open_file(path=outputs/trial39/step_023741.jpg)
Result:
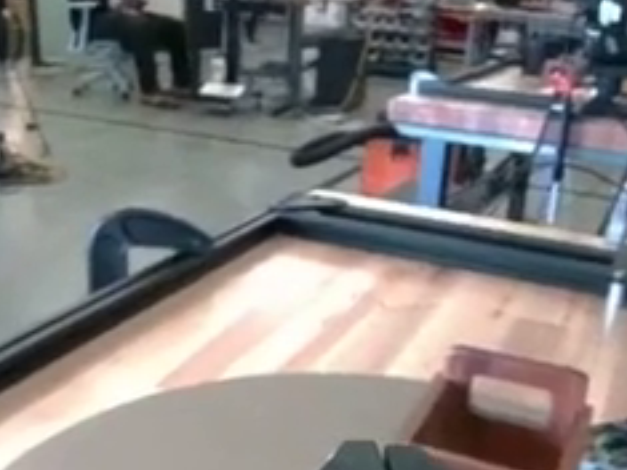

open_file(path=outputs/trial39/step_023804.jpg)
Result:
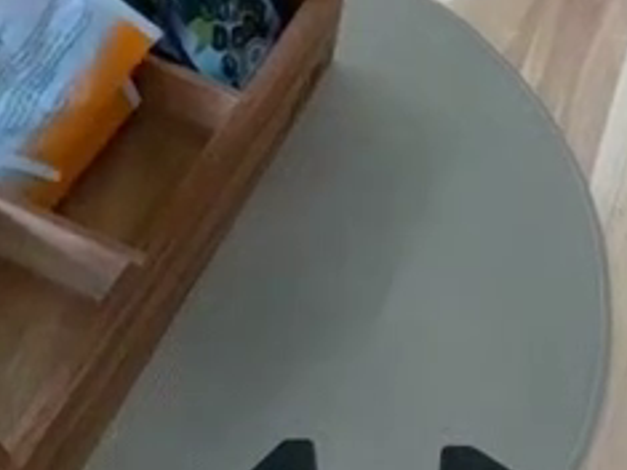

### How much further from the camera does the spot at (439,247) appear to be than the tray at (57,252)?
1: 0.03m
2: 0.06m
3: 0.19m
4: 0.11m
2: 0.06m

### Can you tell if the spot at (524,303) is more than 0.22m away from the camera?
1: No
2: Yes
2: Yes

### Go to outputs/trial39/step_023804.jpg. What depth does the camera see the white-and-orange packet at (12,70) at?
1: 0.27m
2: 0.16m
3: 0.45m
1: 0.27m

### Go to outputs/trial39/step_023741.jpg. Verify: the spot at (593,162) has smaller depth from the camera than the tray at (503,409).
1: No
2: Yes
1: No

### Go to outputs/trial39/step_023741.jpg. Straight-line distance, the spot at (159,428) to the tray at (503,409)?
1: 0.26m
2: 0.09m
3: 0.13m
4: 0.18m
4: 0.18m

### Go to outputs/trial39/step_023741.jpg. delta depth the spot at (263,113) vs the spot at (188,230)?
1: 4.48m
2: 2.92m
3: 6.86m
1: 4.48m

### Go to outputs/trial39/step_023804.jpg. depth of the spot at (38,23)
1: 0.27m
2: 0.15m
1: 0.27m

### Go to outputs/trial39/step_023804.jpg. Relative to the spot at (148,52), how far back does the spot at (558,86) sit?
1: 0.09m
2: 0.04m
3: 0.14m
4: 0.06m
1: 0.09m

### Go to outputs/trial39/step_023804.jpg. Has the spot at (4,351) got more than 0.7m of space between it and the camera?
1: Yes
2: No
2: No

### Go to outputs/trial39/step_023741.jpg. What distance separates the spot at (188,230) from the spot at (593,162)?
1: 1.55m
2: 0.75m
1: 1.55m

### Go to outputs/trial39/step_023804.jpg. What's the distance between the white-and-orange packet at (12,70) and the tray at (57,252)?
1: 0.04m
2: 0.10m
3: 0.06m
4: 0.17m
3: 0.06m

